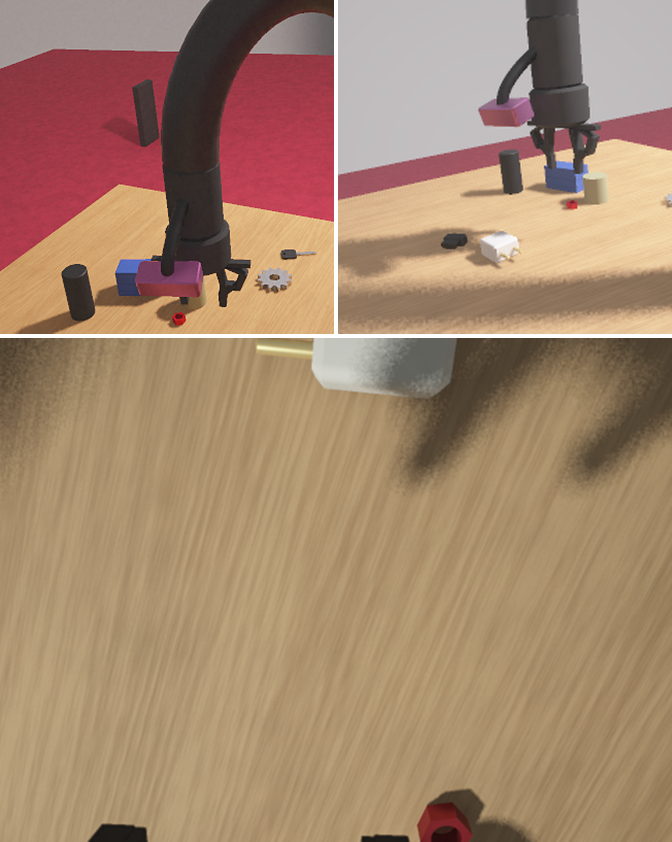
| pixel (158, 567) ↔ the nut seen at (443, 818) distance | 129 millimetres |
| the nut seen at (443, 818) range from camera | 177 millimetres |
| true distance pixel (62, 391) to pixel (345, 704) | 131 millimetres |
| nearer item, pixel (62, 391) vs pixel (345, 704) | pixel (62, 391) |
